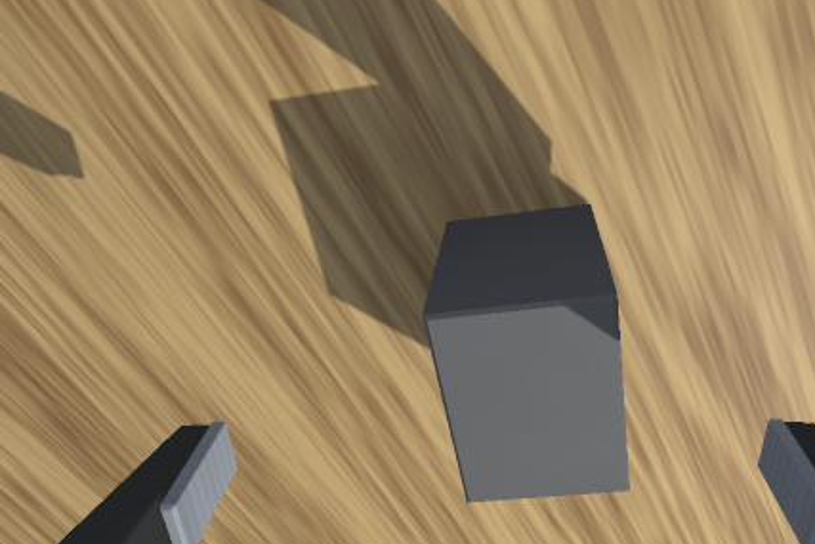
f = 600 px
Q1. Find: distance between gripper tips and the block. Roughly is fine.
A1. 17 mm

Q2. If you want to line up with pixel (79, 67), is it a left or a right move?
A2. left

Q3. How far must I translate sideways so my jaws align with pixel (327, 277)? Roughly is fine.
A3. left 44 mm

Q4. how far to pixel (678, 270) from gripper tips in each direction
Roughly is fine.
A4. right 46 mm, up 9 mm, forward 52 mm

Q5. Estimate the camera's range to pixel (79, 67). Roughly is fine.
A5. 134 mm

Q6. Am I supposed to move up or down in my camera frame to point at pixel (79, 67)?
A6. up

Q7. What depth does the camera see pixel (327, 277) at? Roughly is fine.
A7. 156 mm

